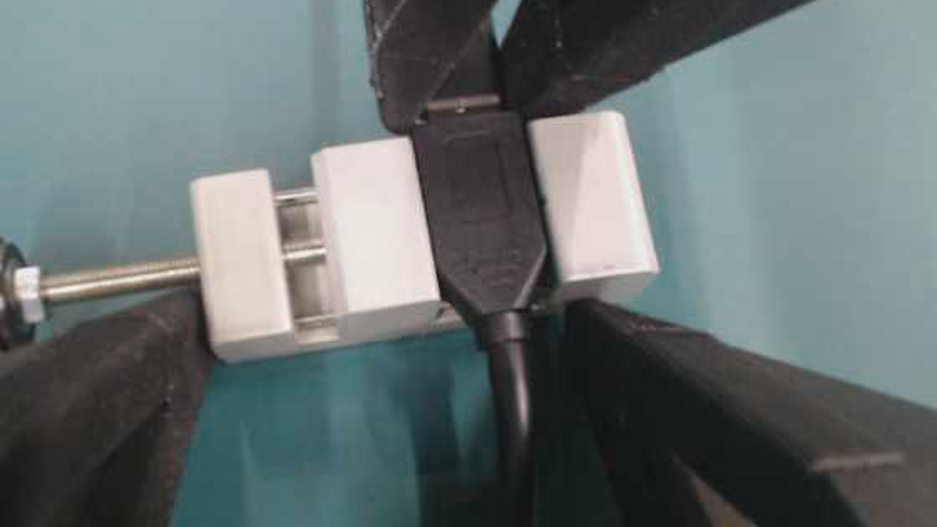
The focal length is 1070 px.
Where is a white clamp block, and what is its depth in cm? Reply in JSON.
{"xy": [581, 153], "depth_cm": 16.3}
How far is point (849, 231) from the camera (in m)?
0.18
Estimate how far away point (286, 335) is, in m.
0.16
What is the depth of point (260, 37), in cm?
20.5
